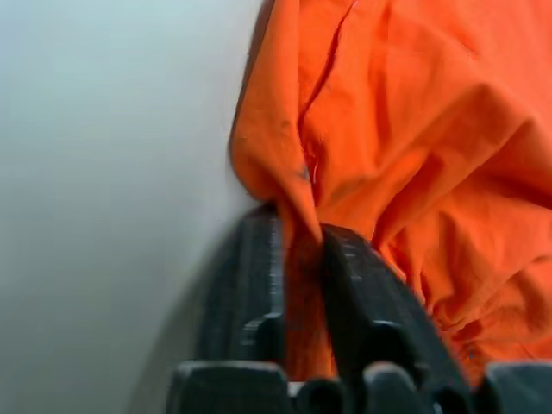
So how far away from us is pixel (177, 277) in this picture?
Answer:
The depth at pixel (177, 277) is 8.6 centimetres.
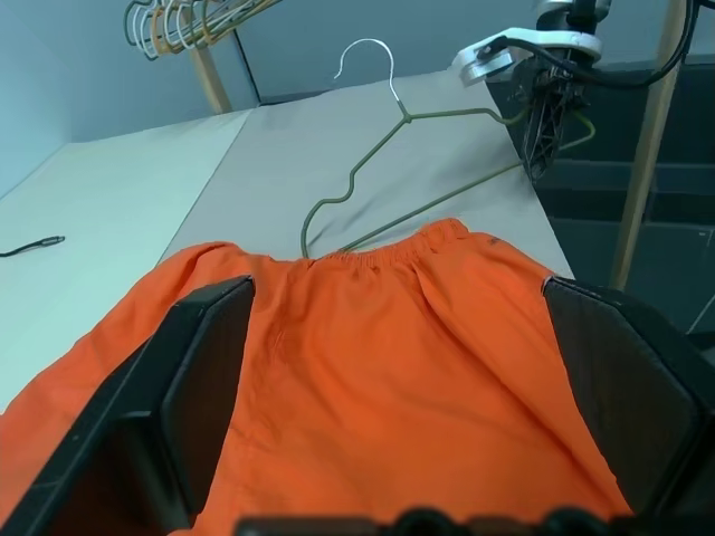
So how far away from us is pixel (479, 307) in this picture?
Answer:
The depth at pixel (479, 307) is 28.5 centimetres.
